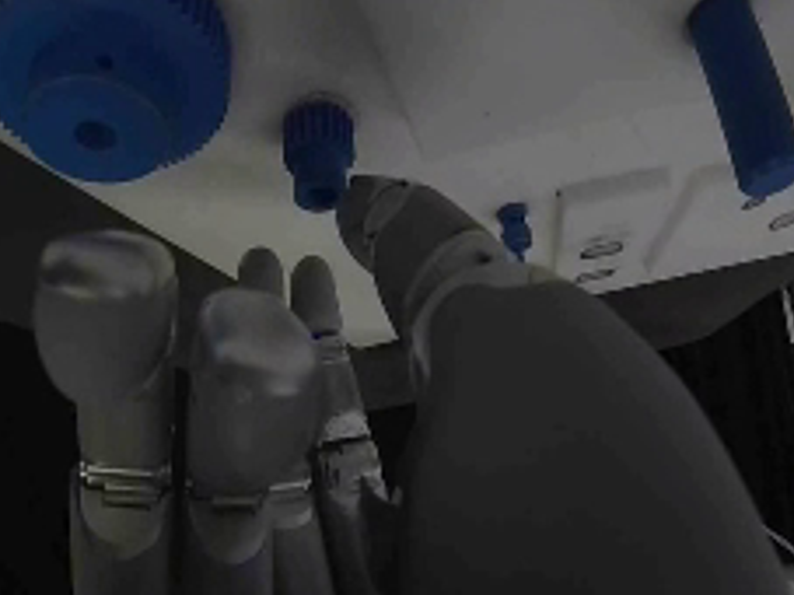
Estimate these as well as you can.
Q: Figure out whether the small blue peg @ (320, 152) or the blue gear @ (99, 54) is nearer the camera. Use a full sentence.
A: Checking the blue gear @ (99, 54) against the small blue peg @ (320, 152), the one with less depth is the blue gear.
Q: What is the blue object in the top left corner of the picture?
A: A large toothed gear
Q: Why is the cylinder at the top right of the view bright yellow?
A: The cylinder at the top right is not yellow; it is blue.
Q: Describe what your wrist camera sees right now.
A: My grey robotic fingers and thumb are in the foreground, reaching towards a pale board that holds several blue parts. The parts include toothed gears and a plain cylinder. The area beyond the board is dark.
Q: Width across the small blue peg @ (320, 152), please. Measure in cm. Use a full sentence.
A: The span of the small blue peg @ (320, 152) from edge to edge is 2.0 cm.
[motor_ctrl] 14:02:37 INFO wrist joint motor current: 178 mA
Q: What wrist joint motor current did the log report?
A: 178 mA
